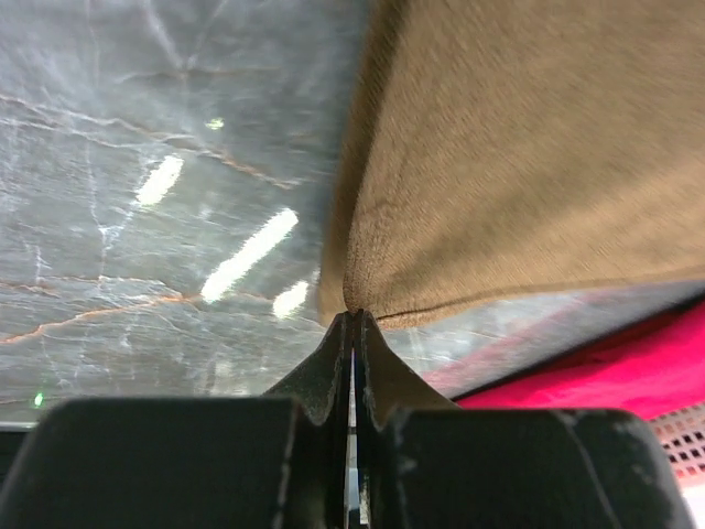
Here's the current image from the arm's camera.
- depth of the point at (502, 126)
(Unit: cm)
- around 10.6 centimetres
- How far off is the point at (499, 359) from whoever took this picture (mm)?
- around 287 millimetres
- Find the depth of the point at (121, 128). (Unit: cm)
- around 9.3 centimetres
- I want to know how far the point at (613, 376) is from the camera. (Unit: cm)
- around 27.5 centimetres
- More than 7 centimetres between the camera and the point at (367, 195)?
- yep
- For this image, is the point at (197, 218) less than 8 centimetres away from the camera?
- nope
